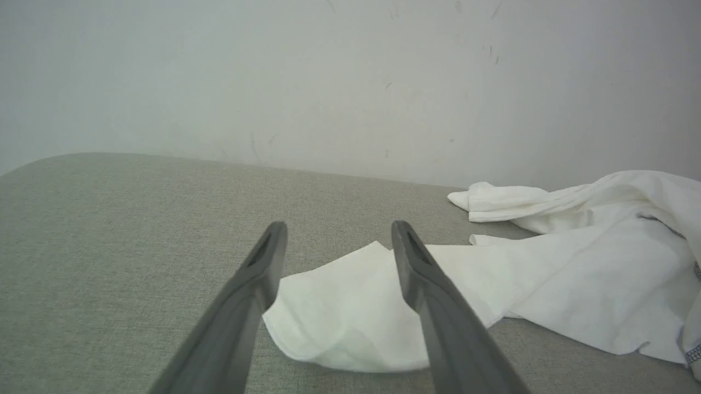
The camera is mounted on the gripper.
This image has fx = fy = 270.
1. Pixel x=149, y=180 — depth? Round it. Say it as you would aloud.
thirty-two centimetres
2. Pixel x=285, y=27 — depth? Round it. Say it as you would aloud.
forty-two centimetres
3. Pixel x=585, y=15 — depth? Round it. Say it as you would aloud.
forty-four centimetres
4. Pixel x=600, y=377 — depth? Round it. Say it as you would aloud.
eighteen centimetres
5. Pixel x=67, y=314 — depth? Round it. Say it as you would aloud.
seventeen centimetres
